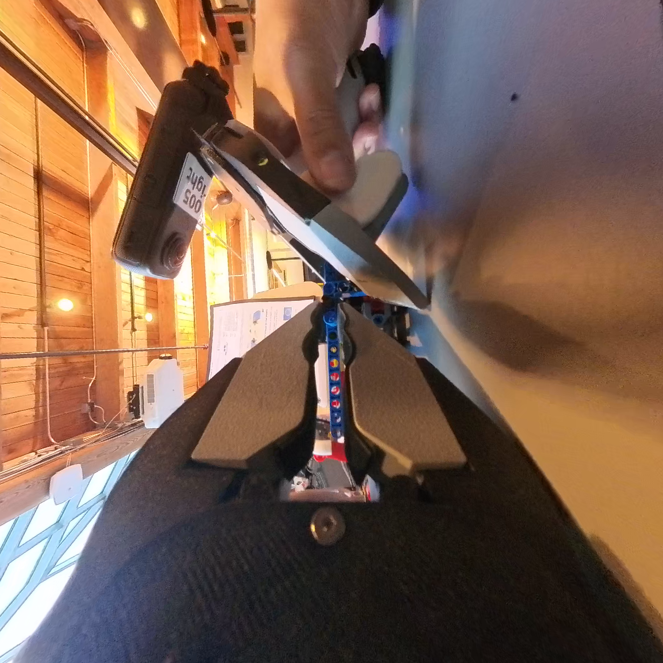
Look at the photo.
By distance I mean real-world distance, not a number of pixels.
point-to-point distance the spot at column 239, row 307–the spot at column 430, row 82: 699 mm
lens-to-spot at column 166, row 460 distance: 64 mm
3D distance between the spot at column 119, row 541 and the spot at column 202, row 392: 37 mm
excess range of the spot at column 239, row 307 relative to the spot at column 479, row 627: 707 mm
